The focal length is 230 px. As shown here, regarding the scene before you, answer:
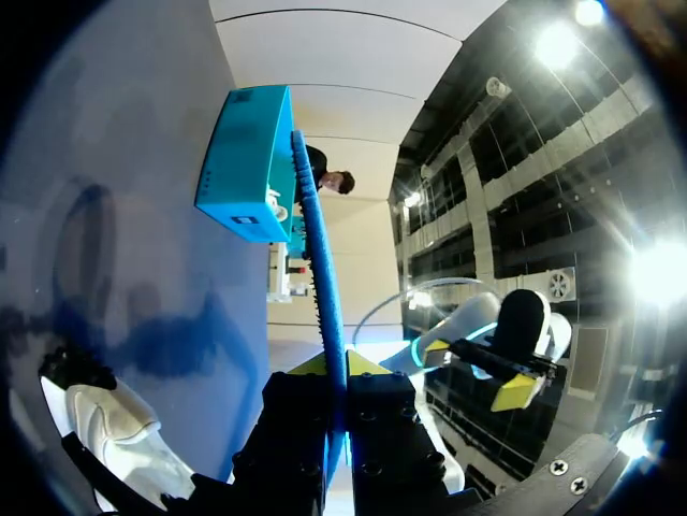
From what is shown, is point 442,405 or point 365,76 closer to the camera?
point 365,76

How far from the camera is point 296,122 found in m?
2.041

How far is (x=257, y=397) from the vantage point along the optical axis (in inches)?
28.42

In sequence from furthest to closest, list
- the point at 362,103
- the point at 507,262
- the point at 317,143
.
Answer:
1. the point at 507,262
2. the point at 317,143
3. the point at 362,103

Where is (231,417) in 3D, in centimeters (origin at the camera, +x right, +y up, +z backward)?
(-29.3, -41.0, -44.8)

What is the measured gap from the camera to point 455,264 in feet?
15.582

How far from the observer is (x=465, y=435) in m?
3.529

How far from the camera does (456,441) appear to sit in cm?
368.0

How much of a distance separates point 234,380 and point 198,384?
221 millimetres

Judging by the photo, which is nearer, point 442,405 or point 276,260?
point 276,260

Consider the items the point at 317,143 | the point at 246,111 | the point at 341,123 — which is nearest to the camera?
the point at 246,111

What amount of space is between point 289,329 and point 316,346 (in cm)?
32.8

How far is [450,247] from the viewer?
4.923 m

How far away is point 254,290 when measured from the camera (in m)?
0.786

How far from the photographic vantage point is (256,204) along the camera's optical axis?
0.358 m

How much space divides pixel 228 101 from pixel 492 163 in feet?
16.000

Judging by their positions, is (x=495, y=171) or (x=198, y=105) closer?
(x=198, y=105)

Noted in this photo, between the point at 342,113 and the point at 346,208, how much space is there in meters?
1.205

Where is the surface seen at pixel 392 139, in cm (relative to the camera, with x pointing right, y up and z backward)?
(59.1, 144.1, -231.4)

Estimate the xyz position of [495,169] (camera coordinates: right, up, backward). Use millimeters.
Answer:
(3054, 1863, -3465)

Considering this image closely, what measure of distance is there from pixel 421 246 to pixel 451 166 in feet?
7.496

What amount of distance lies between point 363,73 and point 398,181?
16.844 feet

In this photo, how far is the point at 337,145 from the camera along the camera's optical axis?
2.419 m
